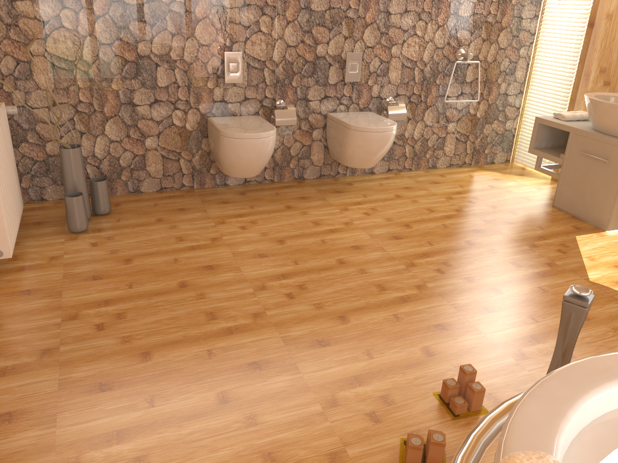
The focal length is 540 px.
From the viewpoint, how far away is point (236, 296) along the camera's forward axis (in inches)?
97.7

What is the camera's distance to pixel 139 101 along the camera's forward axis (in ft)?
11.2

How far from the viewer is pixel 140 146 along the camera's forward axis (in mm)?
3524

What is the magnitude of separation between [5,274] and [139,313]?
790 millimetres

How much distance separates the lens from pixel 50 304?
7.71 ft

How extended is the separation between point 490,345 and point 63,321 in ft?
5.84

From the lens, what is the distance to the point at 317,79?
3.79 m

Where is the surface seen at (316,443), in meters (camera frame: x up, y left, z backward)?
(-0.67, -0.02, -1.68)

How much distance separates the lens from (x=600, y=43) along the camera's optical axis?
3.85m

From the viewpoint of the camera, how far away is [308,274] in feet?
8.89

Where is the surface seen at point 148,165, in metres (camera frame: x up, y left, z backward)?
(0.44, 1.08, -3.59)

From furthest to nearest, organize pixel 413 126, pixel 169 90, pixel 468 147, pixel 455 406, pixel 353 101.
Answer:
pixel 468 147, pixel 413 126, pixel 353 101, pixel 169 90, pixel 455 406

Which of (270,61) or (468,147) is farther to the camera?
(468,147)

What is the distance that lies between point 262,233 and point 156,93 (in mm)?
1175

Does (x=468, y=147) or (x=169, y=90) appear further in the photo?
(x=468, y=147)

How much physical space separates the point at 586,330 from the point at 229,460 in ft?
5.42

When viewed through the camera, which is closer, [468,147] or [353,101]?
[353,101]

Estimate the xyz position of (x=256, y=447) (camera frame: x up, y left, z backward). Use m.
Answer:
(-0.67, 0.16, -1.66)

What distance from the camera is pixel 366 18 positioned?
3.75 meters

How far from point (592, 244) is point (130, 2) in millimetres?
3112

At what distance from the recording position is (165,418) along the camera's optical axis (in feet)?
5.75

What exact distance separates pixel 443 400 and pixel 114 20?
2.79m

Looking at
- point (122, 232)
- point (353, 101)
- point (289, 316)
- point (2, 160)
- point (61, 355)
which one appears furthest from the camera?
point (353, 101)
